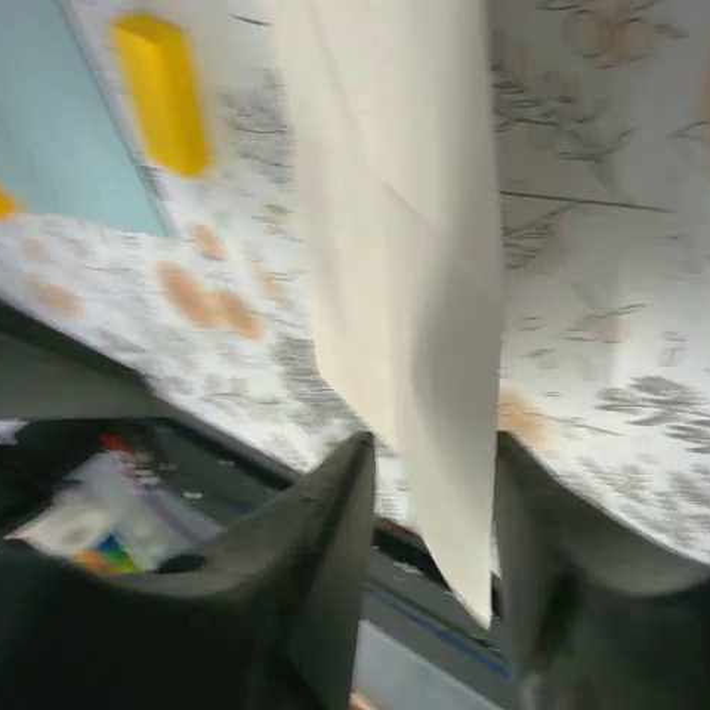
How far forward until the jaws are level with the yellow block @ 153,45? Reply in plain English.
In the gripper's forward direction, the gap from the tips to the yellow block @ 153,45 measures 4.9 inches.
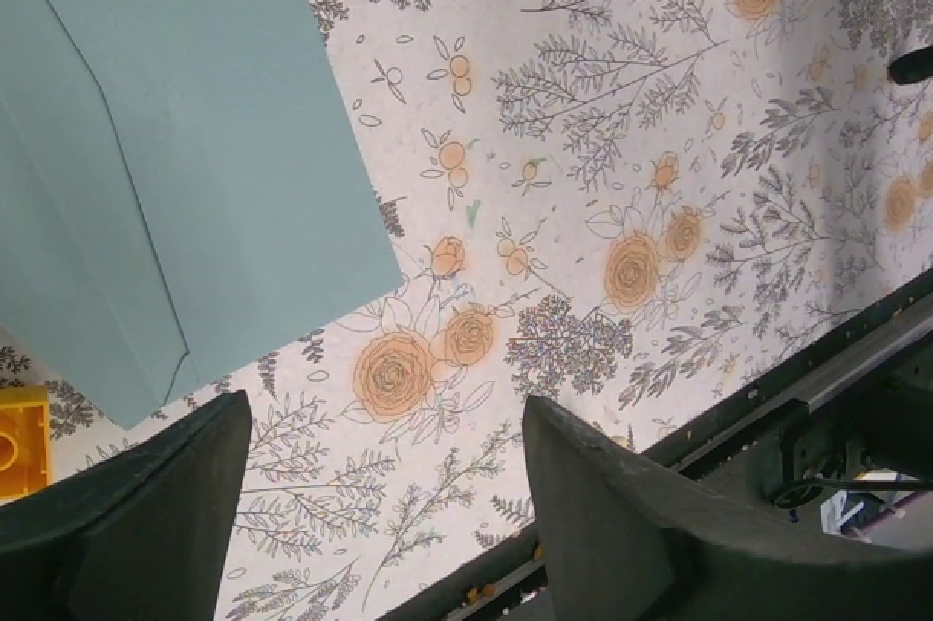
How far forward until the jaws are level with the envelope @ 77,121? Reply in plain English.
In the gripper's forward direction, the gap from the tips to the envelope @ 77,121 measures 4.3 inches.
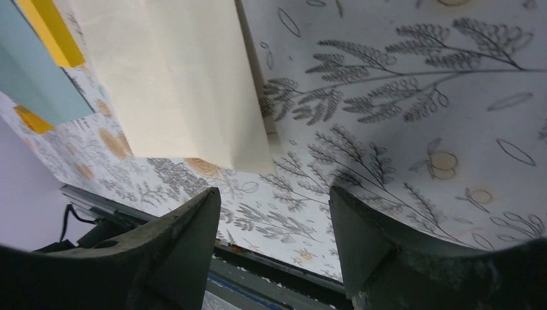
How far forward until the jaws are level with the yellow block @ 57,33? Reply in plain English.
In the gripper's forward direction, the gap from the tips to the yellow block @ 57,33 measures 4.6 inches.
